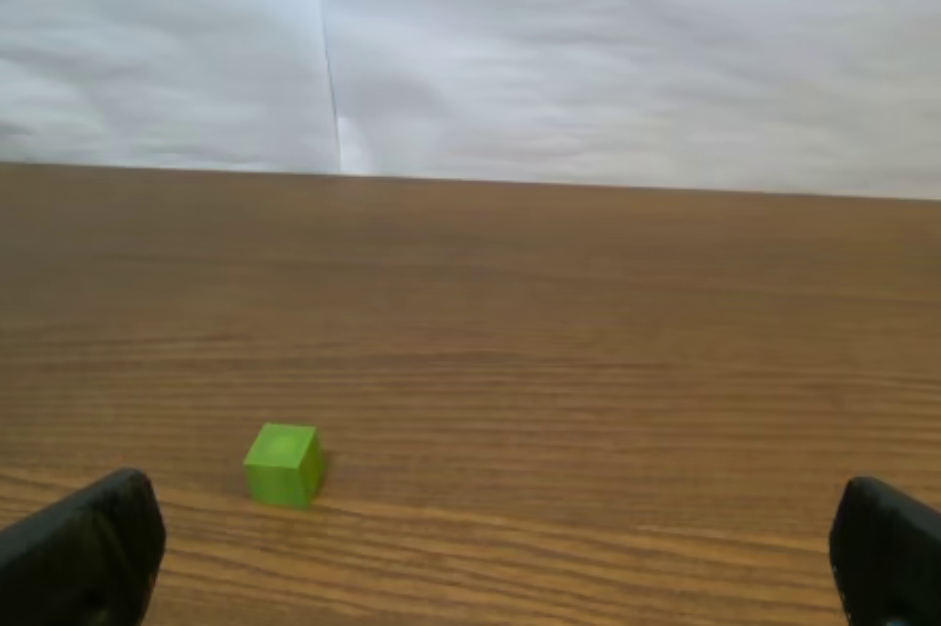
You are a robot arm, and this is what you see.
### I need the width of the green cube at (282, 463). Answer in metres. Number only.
0.035

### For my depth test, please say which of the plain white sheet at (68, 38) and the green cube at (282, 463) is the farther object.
plain white sheet

